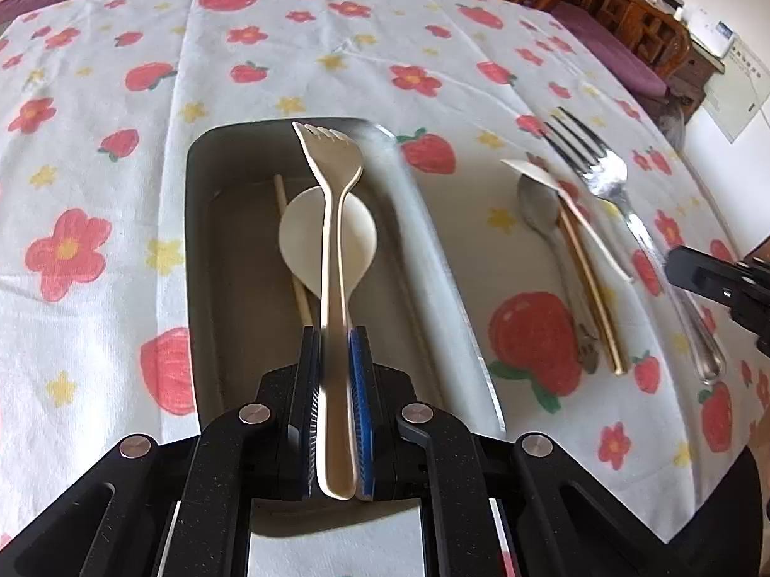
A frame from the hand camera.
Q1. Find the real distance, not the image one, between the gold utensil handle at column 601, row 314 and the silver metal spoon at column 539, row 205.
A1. 0.100 meters

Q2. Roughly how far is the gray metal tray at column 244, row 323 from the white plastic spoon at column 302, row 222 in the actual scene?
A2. 0.065 meters

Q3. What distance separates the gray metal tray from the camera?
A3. 0.207 meters

